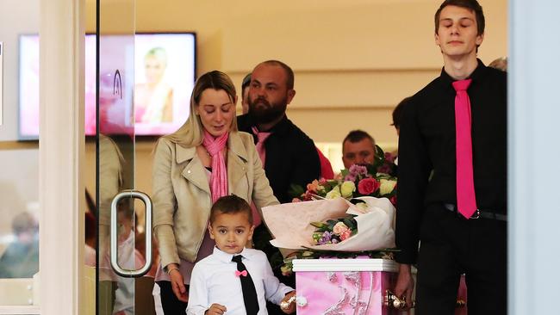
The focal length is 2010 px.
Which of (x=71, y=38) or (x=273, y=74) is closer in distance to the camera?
(x=71, y=38)

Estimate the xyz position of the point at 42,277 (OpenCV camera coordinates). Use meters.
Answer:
(-0.85, 0.43, 7.18)

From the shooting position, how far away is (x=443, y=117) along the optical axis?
25.0 ft

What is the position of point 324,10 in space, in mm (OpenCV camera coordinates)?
(314, -1040, 14219)

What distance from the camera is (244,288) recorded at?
8429mm

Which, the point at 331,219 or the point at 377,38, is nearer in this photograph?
the point at 331,219

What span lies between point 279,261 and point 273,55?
4953mm

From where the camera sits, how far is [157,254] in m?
13.9

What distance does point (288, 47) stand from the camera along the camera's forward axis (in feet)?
46.5

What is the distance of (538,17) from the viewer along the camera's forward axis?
17.2 ft

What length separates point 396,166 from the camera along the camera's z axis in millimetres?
9223

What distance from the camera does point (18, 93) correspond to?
24.2 ft

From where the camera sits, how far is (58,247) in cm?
718

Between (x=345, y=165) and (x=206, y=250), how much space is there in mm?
3451

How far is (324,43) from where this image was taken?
1414 cm

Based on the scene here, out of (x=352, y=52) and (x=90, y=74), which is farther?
(x=352, y=52)

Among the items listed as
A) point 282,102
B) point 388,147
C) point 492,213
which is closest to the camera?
point 492,213

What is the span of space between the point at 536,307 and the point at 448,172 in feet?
7.70

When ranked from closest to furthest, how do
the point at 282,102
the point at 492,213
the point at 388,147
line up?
the point at 492,213 → the point at 282,102 → the point at 388,147

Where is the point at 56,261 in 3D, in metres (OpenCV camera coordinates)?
(-0.80, 0.37, 7.18)

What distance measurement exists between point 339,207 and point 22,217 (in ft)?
4.88

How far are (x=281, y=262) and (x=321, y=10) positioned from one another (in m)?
5.15

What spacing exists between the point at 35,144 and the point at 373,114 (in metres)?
6.66
